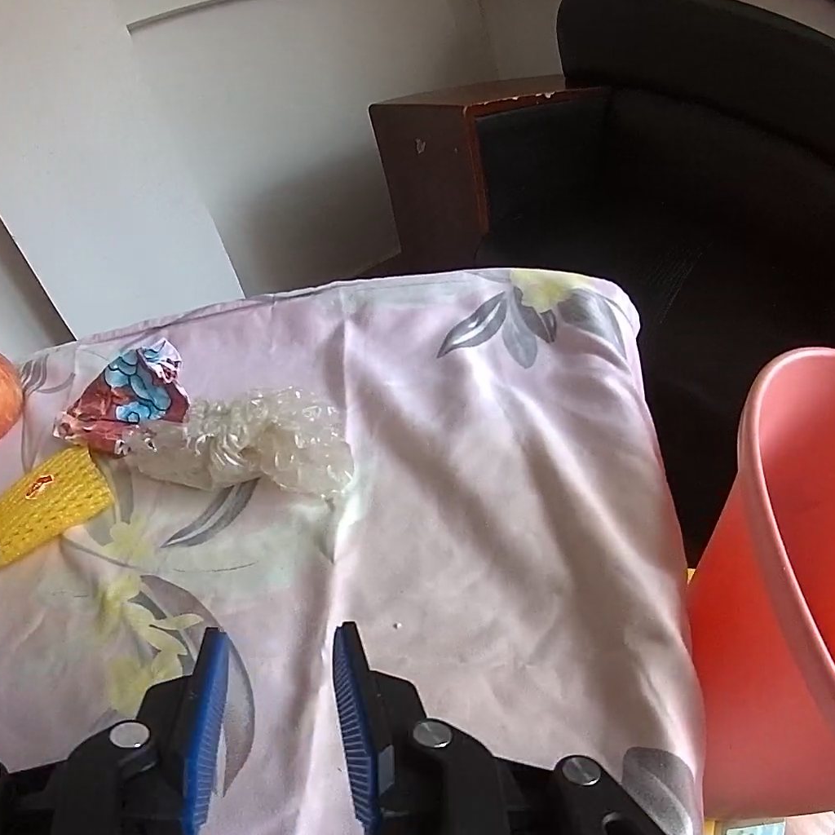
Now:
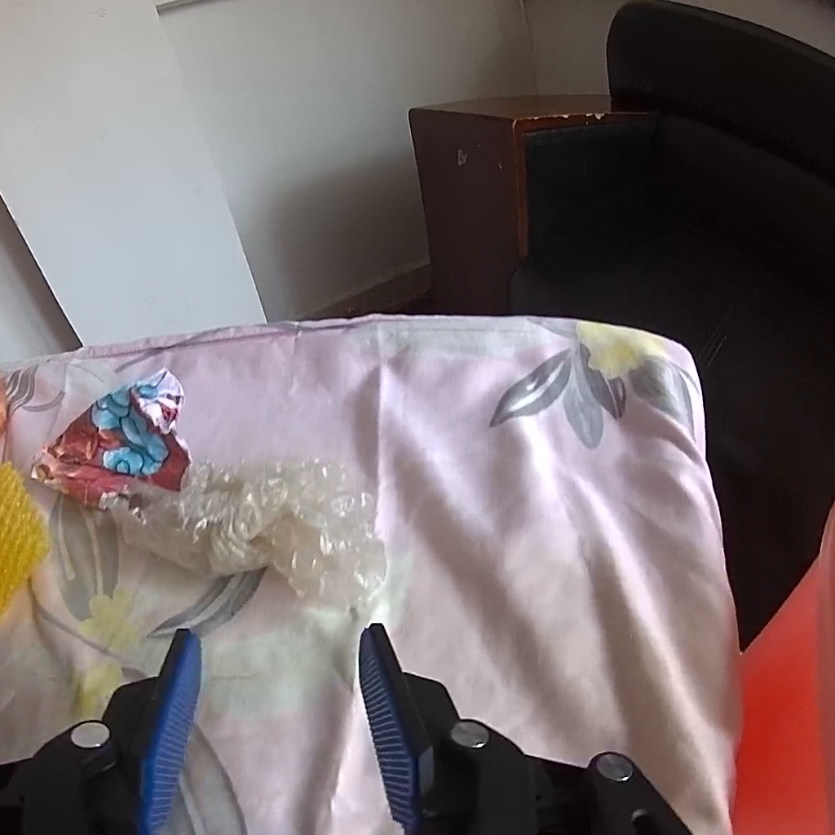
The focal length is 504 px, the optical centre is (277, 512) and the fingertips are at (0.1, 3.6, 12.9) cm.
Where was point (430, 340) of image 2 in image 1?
[382, 296]
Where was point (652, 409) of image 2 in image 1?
[579, 331]
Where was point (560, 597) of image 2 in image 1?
[501, 474]
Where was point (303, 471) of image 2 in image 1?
[280, 394]
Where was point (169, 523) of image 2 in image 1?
[175, 445]
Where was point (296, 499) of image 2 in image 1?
[275, 414]
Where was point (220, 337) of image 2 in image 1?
[208, 312]
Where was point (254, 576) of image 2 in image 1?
[248, 487]
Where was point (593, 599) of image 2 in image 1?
[529, 472]
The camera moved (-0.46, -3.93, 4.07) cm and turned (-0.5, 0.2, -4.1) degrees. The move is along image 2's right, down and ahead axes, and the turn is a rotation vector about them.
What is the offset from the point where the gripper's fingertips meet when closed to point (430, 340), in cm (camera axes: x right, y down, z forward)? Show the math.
Match in image 1: (382, 296)
Lens distortion: too large to triangulate
Depth by eye ~ 23.0 cm
Right of the camera ~ 7.5 cm
Down from the camera ~ -8.5 cm
From the fingertips = (right, down, depth) - fingertips = (7.5, -8.5, 23.0) - (0.1, 3.6, 12.9) = (7.4, -12.1, 10.1) cm
Between the fingers? no
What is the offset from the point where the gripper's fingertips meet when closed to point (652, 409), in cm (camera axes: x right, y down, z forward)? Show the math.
Match in image 1: (579, 331)
Lens distortion: too large to triangulate
Depth by eye ~ 17.7 cm
Right of the camera ~ 16.9 cm
Down from the camera ~ -4.6 cm
From the fingertips = (right, down, depth) - fingertips = (16.9, -4.6, 17.7) - (0.1, 3.6, 12.9) = (16.8, -8.2, 4.8) cm
Between the fingers? no
